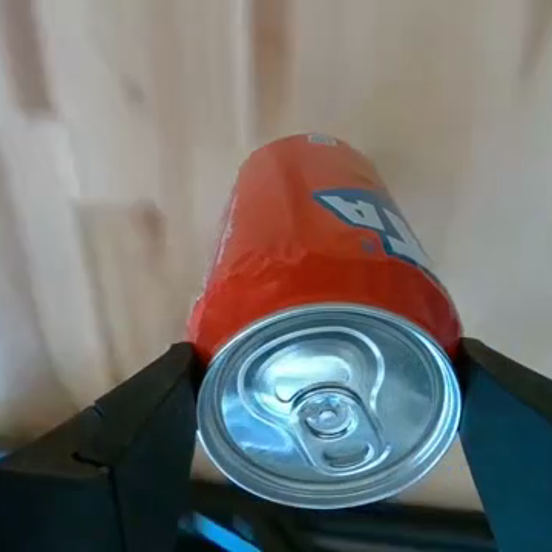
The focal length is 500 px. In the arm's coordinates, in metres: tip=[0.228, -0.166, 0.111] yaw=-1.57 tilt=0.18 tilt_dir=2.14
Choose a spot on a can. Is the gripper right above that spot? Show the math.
Can: at (325, 321)
Spot straight below the gripper: (325, 367)
Offset right in the picture ≈ 0.000 m
Offset up in the picture ≈ 0.017 m
Picture right, in the arm's axes = (cos(yaw), sin(yaw)) = (cos(-1.57), sin(-1.57)) = (0.001, -1.000)
Picture up, in the arm's axes = (-sin(yaw), cos(yaw)) = (1.000, 0.001)
Move = offset right × picture right + offset up × picture up = 0.000 × (0.001, -1.000) + 0.017 × (1.000, 0.001) = (0.017, 0.000) m
New position = tip + move = (0.228, -0.166) + (0.017, 0.000) = (0.245, -0.166) m
Distance to move = √(0.017² + 0.000²) = 0.017 m
Lined up (within 0.02 m)? 0.017 < 0.02, so yes
